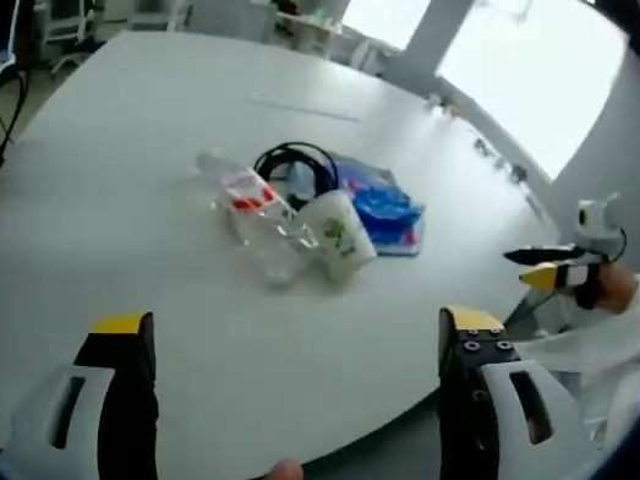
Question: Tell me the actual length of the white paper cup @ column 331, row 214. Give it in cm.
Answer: 8 centimetres

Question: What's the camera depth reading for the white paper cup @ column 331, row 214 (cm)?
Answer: 27 centimetres

